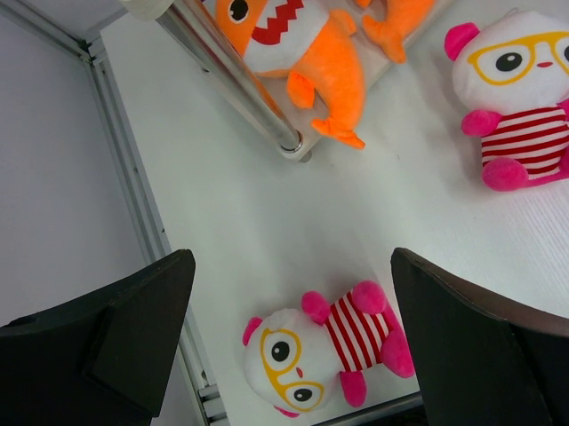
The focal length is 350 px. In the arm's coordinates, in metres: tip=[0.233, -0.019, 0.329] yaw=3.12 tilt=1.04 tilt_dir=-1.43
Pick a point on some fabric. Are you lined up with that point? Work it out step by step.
Fabric: pixel (358, 333)
Going straight down, the gripper lands at: (357, 263)
Gap right in the image ≈ 0.006 m
Gap up in the image ≈ -0.077 m
Image right, in the arm's axes = (cos(yaw), sin(yaw)) = (cos(3.12), sin(3.12)) = (-1.000, 0.022)
Image up, in the arm's axes = (-sin(yaw), cos(yaw)) = (-0.022, -1.000)
Move = gap right × image right + gap up × image up = 0.006 × (-1.000, 0.022) + (-0.077) × (-0.022, -1.000) = (-0.004, 0.077) m
Goal = tip + move = (0.233, -0.019) + (-0.004, 0.077) = (0.229, 0.058) m
Distance to move = √((-0.004)² + 0.077²) = 0.077 m
Lined up (within 0.02 m)? 0.077 ≥ 0.02, so no
